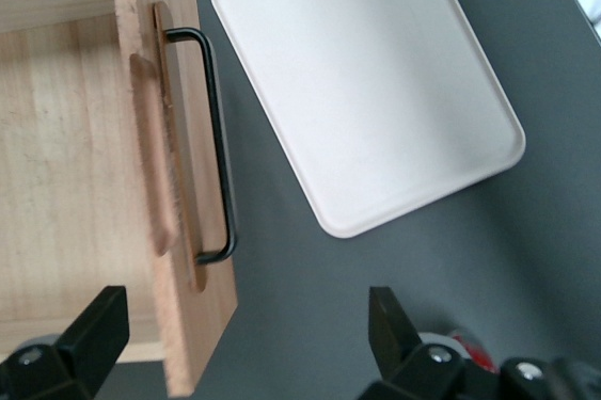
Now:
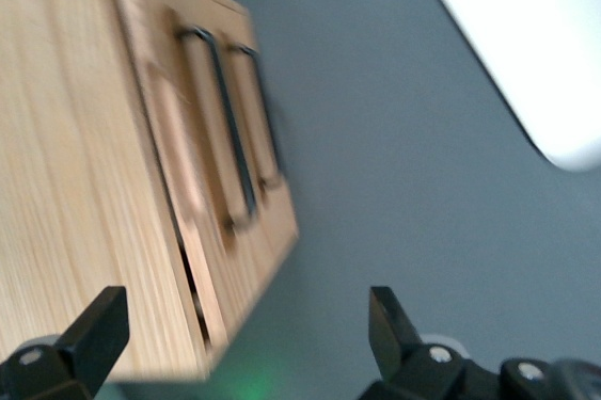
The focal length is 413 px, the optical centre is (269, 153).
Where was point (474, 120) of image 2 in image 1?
[280, 206]
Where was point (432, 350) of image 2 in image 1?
on the gripper
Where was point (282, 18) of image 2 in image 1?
hidden
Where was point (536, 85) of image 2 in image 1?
[338, 181]
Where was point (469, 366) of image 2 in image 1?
on the gripper
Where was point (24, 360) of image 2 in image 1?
on the gripper
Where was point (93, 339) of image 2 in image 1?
on the gripper
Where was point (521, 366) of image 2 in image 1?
on the gripper
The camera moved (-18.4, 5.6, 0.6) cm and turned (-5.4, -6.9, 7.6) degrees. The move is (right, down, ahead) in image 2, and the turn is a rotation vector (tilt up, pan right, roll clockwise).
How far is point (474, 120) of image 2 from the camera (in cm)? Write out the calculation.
Same point in image 1: (280, 206)
Lens distortion: small
Without the rotation = (280, 206) rotated by (5.4, 6.9, -7.6) degrees = (334, 162)
Shift in x = 334 - 474 = -140 px
Pixels from centre = 334 - 269 = 65 px
Depth = (focal length × move right - pixels from centre × move ahead) / shift = (413 × (-18.4) - 65 × 0.6) / (-140) = (-7599.2 - 39) / (-140) = -7638.2 / (-140) = 54.6 cm
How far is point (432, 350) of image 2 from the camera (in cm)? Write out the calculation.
Same point in image 1: it moves with the camera, so can't triangulate
Estimated depth ≈ 9.9 cm
